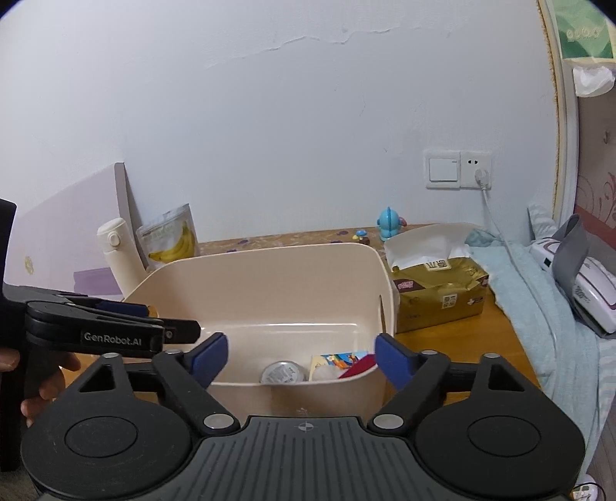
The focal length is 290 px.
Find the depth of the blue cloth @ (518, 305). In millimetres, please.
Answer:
342 millimetres.
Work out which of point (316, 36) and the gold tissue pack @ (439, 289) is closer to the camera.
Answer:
The gold tissue pack @ (439, 289).
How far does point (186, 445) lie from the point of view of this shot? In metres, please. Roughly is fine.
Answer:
0.05 metres.
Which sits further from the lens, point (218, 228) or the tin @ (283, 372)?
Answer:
Point (218, 228).
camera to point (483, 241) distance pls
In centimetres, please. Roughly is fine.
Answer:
61 centimetres.
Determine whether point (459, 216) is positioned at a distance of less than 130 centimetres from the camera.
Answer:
Yes.
